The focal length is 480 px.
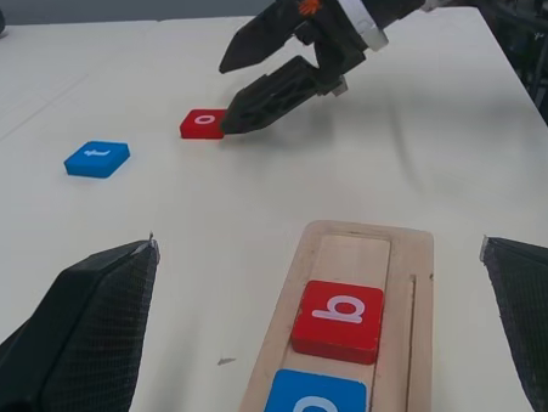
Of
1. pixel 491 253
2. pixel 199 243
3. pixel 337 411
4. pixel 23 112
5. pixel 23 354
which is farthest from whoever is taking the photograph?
pixel 23 112

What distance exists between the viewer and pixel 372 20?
26.7 cm

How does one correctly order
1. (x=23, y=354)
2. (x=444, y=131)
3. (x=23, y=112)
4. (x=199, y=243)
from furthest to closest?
(x=23, y=112)
(x=444, y=131)
(x=199, y=243)
(x=23, y=354)

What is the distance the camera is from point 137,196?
0.272 metres

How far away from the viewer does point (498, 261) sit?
9.6 centimetres

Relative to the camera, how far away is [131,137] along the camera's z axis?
334 mm

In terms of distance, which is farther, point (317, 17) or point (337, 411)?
point (317, 17)

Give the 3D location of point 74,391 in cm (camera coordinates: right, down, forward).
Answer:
(-2.7, 2.5, 6.5)

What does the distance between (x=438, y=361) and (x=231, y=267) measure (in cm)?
9.5

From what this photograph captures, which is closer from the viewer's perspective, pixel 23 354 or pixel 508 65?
pixel 23 354

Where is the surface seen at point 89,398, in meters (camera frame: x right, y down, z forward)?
(-0.027, 0.028, 0.069)

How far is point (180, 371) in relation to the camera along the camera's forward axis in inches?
6.79

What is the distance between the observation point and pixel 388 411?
142mm

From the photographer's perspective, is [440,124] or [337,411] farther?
[440,124]

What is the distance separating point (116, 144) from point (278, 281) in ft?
0.526

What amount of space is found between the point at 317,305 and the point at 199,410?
0.054 m

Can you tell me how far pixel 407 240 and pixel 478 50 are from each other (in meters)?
0.299

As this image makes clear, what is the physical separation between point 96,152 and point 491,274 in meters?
0.258

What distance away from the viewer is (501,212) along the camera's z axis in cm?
23.4

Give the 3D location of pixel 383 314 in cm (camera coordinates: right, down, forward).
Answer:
(4.0, 4.0, 17.4)

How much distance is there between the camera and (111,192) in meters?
0.277

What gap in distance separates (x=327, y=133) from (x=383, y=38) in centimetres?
6.9

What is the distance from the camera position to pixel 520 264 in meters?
0.087
